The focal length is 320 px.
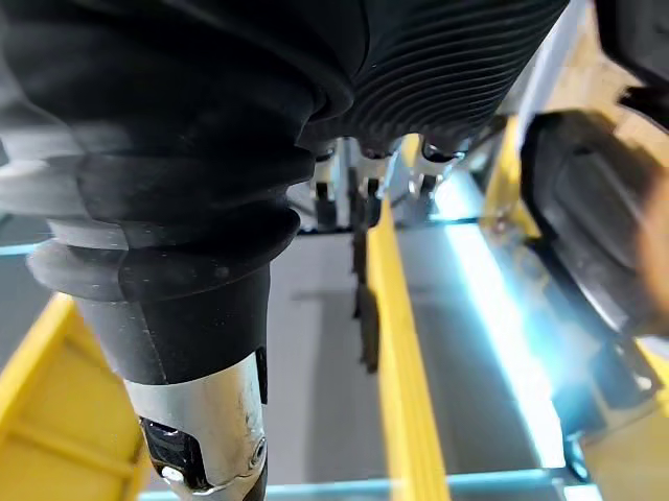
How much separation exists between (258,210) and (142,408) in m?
0.06

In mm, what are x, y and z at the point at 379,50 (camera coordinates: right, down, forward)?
(12, -45, 66)

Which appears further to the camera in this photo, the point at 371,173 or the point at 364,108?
the point at 371,173

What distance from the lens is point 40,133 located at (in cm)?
4.7

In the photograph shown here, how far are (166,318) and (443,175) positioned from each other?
0.14m

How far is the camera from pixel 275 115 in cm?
5.8

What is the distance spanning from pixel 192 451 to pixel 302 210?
109 millimetres

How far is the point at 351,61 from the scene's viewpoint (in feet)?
0.20

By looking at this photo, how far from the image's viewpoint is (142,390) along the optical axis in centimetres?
7.2

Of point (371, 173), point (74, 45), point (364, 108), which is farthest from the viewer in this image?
point (371, 173)

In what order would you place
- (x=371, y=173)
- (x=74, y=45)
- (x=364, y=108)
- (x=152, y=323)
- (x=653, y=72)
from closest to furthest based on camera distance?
(x=74, y=45) < (x=152, y=323) < (x=364, y=108) < (x=371, y=173) < (x=653, y=72)

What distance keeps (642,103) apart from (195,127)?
0.41m

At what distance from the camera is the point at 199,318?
0.213ft

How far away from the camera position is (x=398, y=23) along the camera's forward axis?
61 mm

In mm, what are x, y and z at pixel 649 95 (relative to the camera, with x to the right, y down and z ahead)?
(298, -155, 278)

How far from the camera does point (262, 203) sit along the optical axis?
66 millimetres

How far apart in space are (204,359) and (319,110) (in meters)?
0.06

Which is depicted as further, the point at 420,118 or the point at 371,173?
the point at 371,173

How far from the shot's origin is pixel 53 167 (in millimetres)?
50

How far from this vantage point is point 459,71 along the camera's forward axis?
78 millimetres

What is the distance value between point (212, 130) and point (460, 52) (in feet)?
0.20

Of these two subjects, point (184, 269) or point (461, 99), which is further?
point (461, 99)

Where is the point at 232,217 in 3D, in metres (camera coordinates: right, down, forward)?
(-0.018, -0.009, 0.061)
